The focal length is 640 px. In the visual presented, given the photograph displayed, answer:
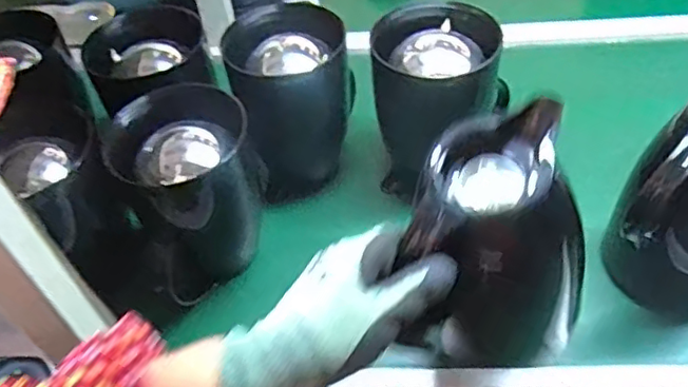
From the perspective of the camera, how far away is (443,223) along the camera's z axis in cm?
38.4

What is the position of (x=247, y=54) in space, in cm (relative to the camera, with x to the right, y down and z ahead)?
(-10.4, -14.8, 68.5)

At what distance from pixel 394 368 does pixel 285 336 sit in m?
0.280

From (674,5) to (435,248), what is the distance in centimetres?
87.4

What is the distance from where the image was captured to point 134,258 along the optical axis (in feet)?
2.205

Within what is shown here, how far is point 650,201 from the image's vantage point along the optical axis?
20.31 inches

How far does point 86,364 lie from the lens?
0.326 metres

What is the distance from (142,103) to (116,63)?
132mm

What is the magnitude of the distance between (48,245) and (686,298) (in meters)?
0.558

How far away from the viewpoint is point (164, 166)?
0.587 meters

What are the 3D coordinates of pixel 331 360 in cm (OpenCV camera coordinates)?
(-0.7, 8.9, 33.7)

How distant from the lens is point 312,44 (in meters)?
0.698

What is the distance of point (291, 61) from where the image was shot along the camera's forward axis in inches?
27.05

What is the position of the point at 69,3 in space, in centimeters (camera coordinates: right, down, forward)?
(-40.1, -27.6, 93.7)

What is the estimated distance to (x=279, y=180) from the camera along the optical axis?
754 millimetres

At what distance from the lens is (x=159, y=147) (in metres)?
0.593
